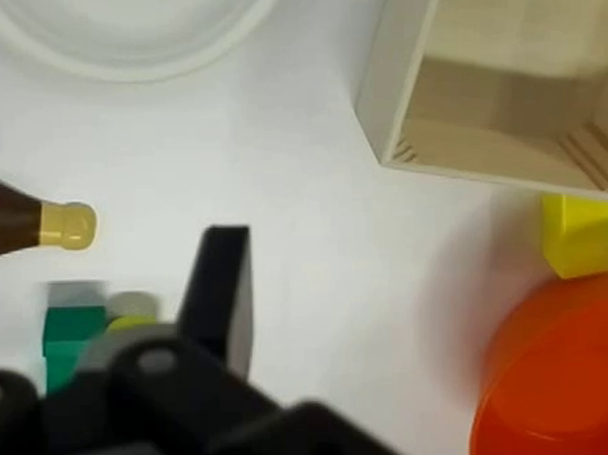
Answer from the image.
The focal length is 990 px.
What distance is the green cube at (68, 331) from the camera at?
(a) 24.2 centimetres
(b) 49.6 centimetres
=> b
